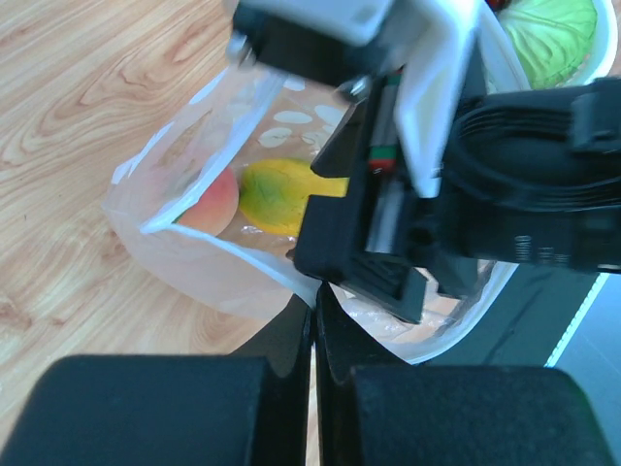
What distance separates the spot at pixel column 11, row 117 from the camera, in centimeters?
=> approximately 28.8 centimeters
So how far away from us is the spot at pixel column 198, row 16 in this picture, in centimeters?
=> approximately 33.7 centimeters
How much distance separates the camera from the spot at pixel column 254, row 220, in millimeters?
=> approximately 305 millimeters
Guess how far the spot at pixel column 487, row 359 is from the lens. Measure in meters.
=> approximately 0.396 meters
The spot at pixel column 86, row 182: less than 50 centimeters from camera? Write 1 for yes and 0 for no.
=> 1
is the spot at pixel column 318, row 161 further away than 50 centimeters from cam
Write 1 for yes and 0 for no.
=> 0
